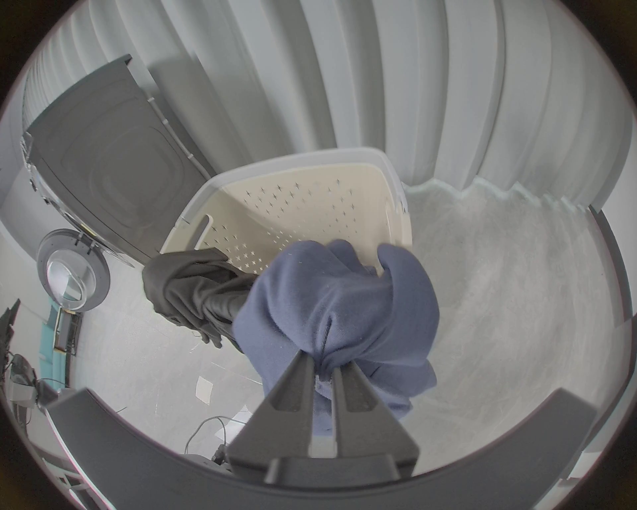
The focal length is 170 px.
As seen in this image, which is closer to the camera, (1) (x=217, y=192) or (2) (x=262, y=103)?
(1) (x=217, y=192)

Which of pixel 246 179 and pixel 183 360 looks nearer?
pixel 246 179

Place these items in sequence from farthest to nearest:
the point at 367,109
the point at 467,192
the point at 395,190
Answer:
the point at 467,192 → the point at 367,109 → the point at 395,190

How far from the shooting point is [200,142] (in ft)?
1.75

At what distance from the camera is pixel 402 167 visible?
1.906ft

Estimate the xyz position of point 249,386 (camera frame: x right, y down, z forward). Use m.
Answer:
(-0.202, 0.385, 0.407)

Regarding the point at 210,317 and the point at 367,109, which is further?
the point at 367,109

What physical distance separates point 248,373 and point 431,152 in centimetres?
94.5

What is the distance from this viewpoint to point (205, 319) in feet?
0.70

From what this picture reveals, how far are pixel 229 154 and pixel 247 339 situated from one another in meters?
0.80

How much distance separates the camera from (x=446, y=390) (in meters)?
0.29

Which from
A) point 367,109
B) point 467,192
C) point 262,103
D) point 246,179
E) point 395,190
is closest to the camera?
point 395,190

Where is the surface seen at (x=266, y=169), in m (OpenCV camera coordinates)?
(-0.101, -0.162, 0.300)

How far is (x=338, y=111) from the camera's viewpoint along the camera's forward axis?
0.46 m

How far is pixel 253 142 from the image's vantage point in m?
0.56

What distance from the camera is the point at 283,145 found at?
0.62m

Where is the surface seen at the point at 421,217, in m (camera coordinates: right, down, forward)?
(0.372, -0.134, 0.565)

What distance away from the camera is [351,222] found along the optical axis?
14.70 inches

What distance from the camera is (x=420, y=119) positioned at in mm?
395

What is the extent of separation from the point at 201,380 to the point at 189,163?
761 mm

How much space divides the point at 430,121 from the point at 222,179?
621 millimetres

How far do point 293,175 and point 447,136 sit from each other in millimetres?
580

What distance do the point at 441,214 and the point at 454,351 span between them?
1.518ft
